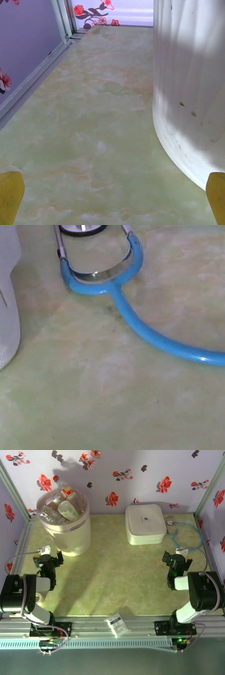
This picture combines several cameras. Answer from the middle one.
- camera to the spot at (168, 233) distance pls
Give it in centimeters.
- about 32.6cm
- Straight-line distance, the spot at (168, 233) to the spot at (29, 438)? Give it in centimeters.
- about 22.5cm
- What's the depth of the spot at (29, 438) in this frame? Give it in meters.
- about 0.191m
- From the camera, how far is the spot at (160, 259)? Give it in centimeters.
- about 29.6cm
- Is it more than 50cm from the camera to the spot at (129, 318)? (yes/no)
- no
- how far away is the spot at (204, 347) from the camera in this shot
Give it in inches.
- about 8.6in
